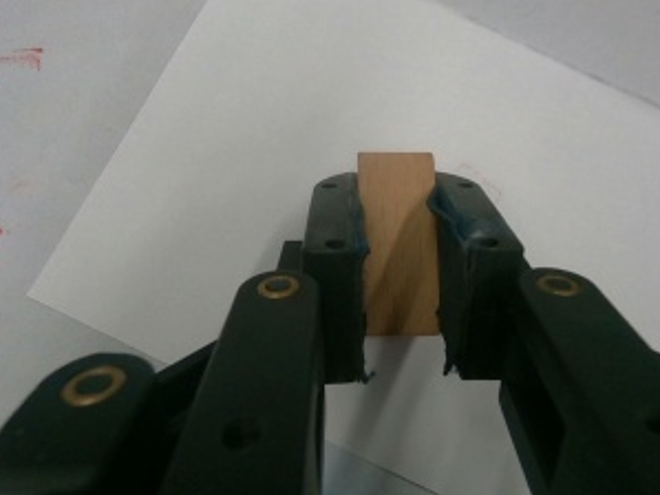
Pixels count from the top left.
Q: Would the spot at [124, 9] be more than 30 cm from the camera in this shot?
A: No
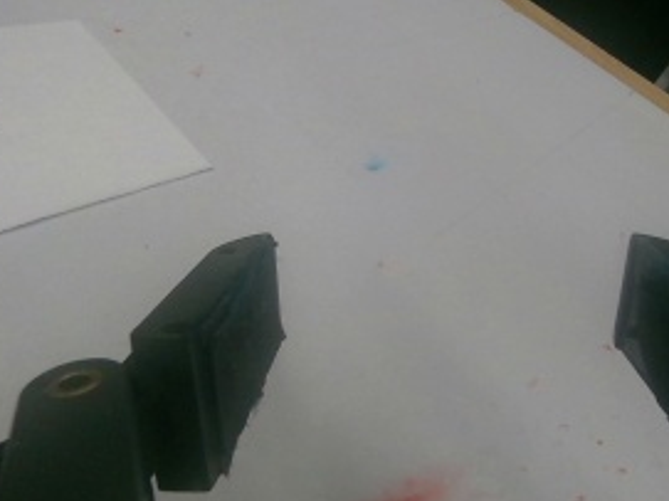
Q: Would the spot at [235, 393] be more than 20 cm from the camera in this shot?
A: No
